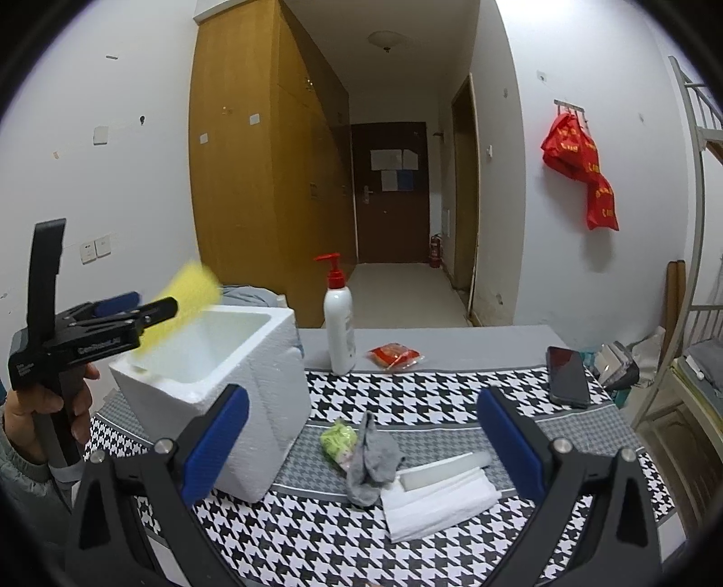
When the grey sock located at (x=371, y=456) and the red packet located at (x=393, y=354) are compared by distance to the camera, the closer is the grey sock.
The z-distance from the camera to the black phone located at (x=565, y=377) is 14 inches.
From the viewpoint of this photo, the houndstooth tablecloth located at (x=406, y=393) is 16 inches away.
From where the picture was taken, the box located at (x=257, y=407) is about 10 inches away.
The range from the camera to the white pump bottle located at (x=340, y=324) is 17 inches.
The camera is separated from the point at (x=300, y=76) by 56 inches.
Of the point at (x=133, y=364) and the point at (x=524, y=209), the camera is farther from the point at (x=524, y=209).
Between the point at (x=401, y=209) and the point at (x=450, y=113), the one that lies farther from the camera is the point at (x=401, y=209).
